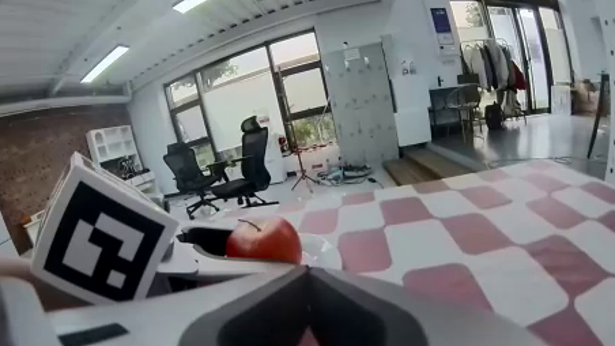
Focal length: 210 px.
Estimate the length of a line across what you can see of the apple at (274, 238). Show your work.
Real span ~ 7.1 cm
Edge pixels: (230, 234), (300, 241)
Span in pixels = sqrt((300 - 230)**2 + (241 - 234)**2) = 70 px
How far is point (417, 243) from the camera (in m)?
0.229
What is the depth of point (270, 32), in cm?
310.6
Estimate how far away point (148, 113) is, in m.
3.590
